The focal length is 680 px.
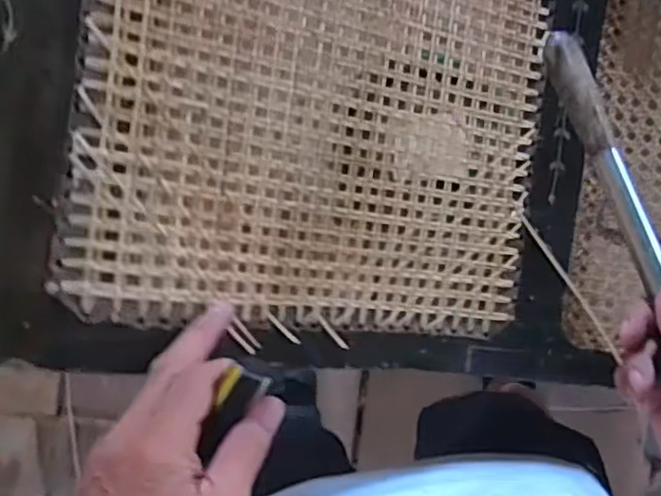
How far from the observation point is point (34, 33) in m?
0.440

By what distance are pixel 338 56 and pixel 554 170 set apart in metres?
0.186

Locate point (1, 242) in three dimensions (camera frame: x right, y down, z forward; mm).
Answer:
(-183, -1, 457)

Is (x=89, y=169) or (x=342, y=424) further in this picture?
(x=342, y=424)

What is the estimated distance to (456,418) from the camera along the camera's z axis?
2.615 feet

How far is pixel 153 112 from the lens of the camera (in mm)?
443

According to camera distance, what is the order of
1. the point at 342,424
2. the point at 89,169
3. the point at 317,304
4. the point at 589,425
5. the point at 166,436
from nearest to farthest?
the point at 166,436 → the point at 89,169 → the point at 317,304 → the point at 589,425 → the point at 342,424

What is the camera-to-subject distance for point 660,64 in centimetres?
50.3

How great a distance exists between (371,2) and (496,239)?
0.193m

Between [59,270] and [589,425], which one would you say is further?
[589,425]

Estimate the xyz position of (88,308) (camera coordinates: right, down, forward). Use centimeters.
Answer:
(-13.1, 3.6, 43.5)

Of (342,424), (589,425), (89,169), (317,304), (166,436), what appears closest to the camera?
(166,436)

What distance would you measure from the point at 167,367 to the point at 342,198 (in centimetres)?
16.1

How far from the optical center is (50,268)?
1.421 feet

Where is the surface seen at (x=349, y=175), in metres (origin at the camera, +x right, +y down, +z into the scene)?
(0.017, -0.050, 0.489)

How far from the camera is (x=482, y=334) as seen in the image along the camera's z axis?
528 millimetres

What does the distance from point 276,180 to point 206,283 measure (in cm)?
8.0

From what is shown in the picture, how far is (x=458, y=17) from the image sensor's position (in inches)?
19.66

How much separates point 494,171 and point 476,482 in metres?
0.247

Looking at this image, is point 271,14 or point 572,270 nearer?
point 271,14

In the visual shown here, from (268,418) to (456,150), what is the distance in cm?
23.8

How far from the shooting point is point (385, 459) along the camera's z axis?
4.205ft

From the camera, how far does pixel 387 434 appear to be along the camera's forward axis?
128.4 cm
